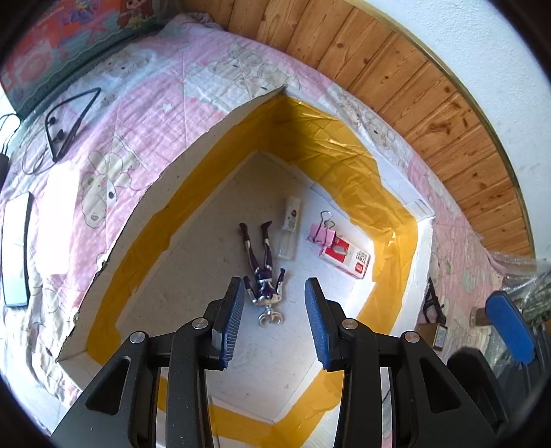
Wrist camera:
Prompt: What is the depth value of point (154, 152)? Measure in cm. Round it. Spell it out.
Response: twenty-four centimetres

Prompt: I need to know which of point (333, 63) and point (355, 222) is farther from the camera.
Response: point (333, 63)

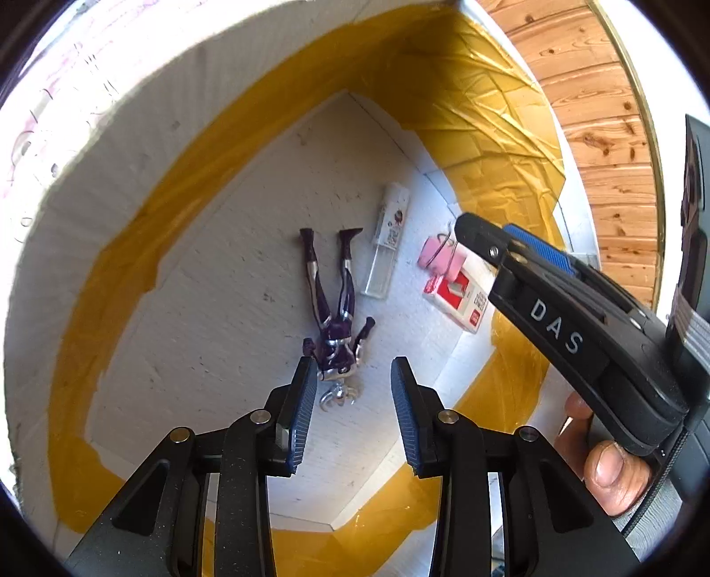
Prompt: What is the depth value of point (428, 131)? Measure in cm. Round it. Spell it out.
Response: sixteen centimetres

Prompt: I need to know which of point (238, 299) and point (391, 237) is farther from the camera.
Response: point (391, 237)

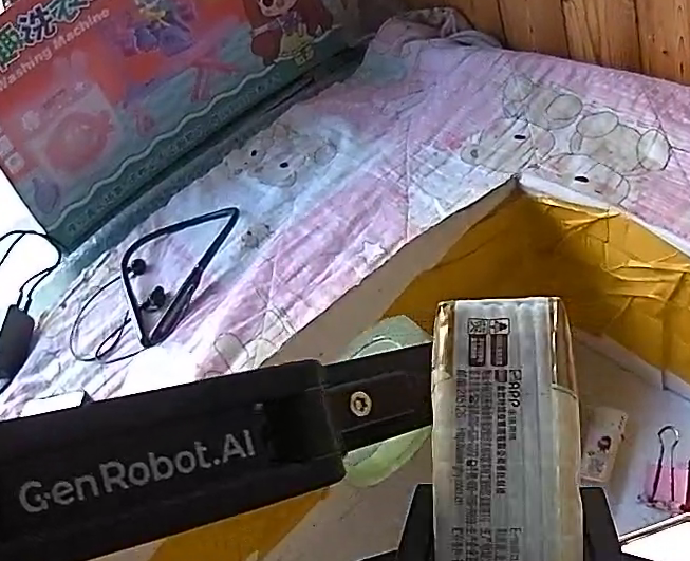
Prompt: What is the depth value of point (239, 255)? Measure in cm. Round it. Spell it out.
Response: fifty-nine centimetres

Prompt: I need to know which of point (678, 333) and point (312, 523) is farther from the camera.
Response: point (312, 523)

